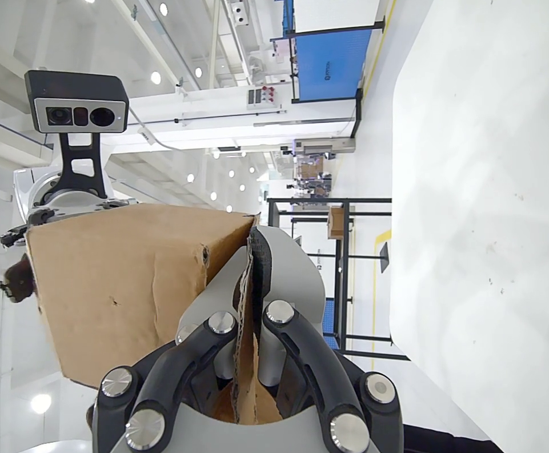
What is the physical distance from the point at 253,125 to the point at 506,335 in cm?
383.4

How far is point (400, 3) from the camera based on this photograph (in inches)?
96.99

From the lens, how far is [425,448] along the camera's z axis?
0.81 m

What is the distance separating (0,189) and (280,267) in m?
4.02

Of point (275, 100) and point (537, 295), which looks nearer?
point (537, 295)

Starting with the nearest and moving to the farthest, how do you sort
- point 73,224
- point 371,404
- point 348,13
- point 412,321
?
point 371,404 < point 73,224 < point 412,321 < point 348,13

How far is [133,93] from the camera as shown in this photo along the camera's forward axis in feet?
13.13

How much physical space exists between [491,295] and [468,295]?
1.60 inches

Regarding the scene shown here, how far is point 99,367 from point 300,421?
0.11m

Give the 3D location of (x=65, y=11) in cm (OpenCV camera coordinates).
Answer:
(-255.9, -265.7, 319.2)

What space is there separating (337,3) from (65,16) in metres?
3.24

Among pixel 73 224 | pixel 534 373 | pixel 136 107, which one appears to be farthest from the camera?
pixel 136 107

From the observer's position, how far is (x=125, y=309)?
0.11m

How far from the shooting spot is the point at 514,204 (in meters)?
0.26

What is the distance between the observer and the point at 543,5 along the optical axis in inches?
8.39

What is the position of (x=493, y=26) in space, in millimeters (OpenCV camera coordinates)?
(232, -212, 282)

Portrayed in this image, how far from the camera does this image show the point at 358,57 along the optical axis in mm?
3481

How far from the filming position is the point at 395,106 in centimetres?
62.7

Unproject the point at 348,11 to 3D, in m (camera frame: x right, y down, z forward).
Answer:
(0.773, -2.248, 2.901)

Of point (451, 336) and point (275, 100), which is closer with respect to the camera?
point (451, 336)

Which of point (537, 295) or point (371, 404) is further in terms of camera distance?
point (537, 295)

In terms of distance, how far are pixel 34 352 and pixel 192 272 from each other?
4.08 meters

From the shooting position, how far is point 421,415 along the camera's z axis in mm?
1818
